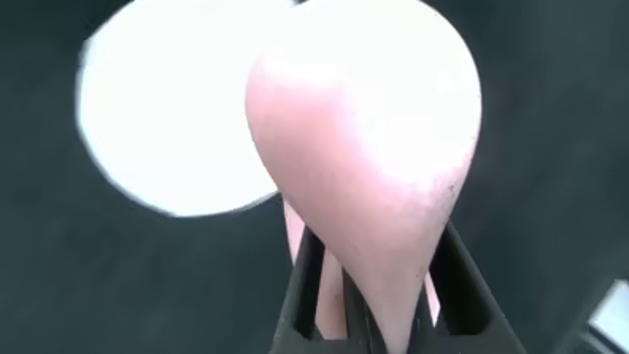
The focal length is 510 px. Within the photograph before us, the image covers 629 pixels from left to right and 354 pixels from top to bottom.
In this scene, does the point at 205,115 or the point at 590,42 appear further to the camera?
the point at 590,42

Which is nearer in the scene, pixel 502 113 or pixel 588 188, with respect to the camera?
pixel 502 113

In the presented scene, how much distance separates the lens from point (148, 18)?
0.691ft

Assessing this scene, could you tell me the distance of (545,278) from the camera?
35.4 centimetres

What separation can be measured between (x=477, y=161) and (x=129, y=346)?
0.228m

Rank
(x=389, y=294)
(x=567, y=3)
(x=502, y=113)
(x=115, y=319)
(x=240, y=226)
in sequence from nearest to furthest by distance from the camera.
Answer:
(x=389, y=294), (x=115, y=319), (x=240, y=226), (x=502, y=113), (x=567, y=3)

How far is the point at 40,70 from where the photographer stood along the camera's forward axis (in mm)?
222

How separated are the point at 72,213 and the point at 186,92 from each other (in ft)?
0.246

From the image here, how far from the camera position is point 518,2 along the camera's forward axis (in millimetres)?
337

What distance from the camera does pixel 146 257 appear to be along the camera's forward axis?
0.242m

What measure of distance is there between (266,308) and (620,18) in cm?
33.5

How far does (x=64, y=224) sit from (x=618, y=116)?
1.248 ft

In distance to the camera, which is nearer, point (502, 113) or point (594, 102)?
point (502, 113)

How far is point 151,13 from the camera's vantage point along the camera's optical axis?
0.211m

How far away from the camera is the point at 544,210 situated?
35.2cm

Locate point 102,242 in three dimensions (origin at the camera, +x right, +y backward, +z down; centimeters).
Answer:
(-9.6, -23.3, 3.0)

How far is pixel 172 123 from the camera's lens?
21.6 centimetres

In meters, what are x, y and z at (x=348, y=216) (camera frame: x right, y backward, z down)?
(0.005, -0.081, 0.006)

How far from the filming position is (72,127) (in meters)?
0.227

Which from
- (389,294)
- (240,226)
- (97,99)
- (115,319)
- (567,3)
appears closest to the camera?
(389,294)

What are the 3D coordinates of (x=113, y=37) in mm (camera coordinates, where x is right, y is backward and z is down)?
(-80, -207, -55)

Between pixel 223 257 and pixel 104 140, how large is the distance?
0.268 feet

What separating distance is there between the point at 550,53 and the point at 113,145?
0.290 metres
